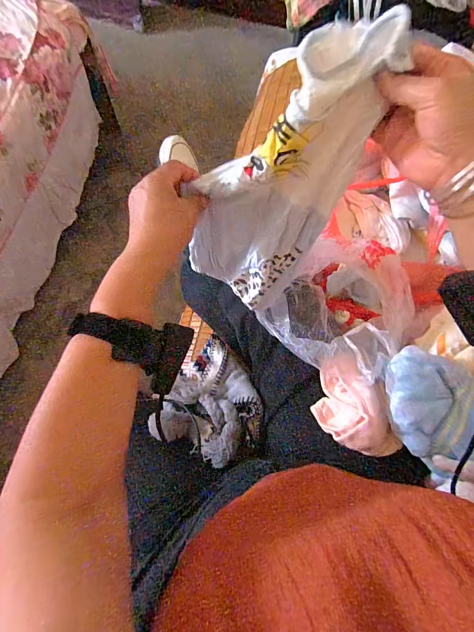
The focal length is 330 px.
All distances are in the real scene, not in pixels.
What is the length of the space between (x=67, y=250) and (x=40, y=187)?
0.271m

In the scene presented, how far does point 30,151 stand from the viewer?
3.415ft

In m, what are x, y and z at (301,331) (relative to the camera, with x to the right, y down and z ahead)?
(0.097, 0.024, 0.501)

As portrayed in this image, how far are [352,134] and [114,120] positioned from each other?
1.489m

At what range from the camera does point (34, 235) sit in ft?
3.779

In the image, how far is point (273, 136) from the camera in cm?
30.0

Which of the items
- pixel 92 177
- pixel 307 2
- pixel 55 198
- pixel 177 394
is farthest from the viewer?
pixel 92 177

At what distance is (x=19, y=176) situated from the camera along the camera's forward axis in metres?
1.020

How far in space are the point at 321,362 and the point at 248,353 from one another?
162mm

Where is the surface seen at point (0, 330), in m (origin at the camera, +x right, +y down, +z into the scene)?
(-0.757, 0.045, 1.062)

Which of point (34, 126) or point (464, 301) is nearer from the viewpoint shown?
point (464, 301)

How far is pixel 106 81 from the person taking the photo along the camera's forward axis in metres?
1.370

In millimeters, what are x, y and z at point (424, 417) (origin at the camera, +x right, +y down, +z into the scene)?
(227, 123, 402)

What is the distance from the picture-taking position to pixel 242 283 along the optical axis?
48.2cm

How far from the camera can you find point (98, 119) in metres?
1.359

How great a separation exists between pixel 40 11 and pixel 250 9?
57.87 inches

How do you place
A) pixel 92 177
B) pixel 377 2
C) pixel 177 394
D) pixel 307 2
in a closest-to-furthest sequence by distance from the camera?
pixel 177 394 → pixel 377 2 → pixel 307 2 → pixel 92 177

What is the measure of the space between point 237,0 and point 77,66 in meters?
1.352

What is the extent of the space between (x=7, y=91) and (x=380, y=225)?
1099mm

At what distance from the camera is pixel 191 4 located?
1.977m

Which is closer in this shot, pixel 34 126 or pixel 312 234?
pixel 312 234

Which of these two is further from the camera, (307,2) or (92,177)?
(92,177)

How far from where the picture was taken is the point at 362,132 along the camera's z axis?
30.6cm
